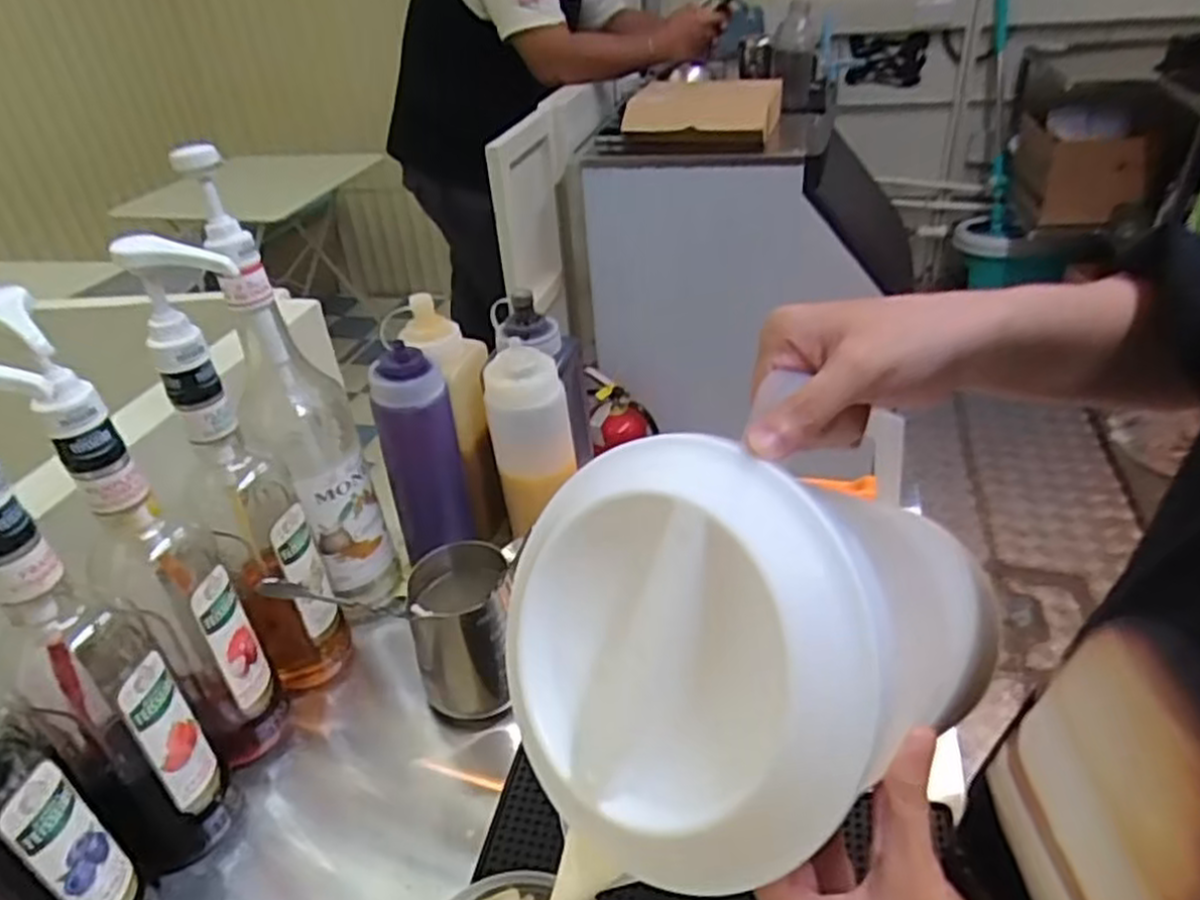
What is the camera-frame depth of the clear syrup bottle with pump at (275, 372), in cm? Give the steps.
Edge pixels: (204, 141), (356, 601)
True size across the line of sight ≈ 38.7 cm
Apparent size = √((356 - 204)² + (601 - 141)²) = 484 px
Focal length ≈ 770 px
Depth = focal length · true size / apparent size = 770 · 38.7 / 484 = 61.6 cm
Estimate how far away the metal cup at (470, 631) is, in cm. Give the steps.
Edge pixels: (465, 541), (453, 721)
True size across the line of sight ≈ 14.2 cm
Apparent size = √((465 - 453)² + (721 - 541)²) = 180 px
Depth = focal length · true size / apparent size = 770 · 14.2 / 180 = 60.7 cm
